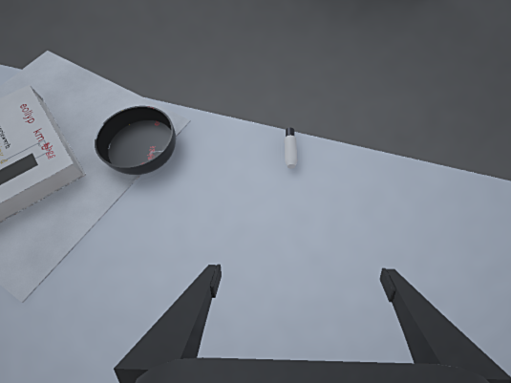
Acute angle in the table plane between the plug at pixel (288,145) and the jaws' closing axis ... 88°
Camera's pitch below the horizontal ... 60°
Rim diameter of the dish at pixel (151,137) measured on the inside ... 81 millimetres
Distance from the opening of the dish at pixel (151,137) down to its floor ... 18 millimetres
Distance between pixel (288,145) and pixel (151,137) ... 160 millimetres
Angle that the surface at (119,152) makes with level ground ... 0°
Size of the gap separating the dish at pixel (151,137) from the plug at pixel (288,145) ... 121 millimetres
